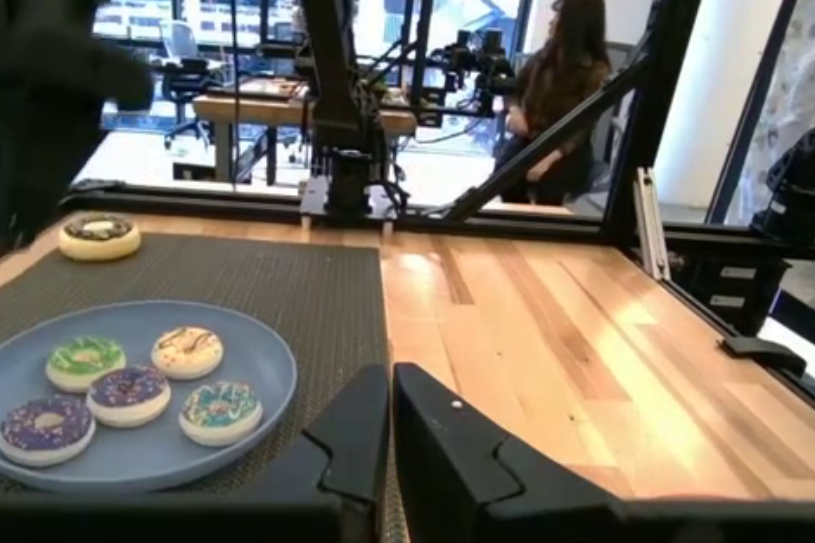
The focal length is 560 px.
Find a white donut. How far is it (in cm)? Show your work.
Pixel: (187, 351)
Edge pixels: (153, 353), (222, 353)
Size in the image = 222 − 153 = 69 px
Real size ≈ 4.9 cm
Depth = focal length × real size ÷ size in the image = 560 × 4.9 ÷ 69 = 39.8 cm
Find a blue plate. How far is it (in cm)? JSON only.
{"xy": [144, 459], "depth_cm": 32.8}
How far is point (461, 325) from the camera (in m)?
0.54
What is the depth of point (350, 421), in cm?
7.9
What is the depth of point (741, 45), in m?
3.64
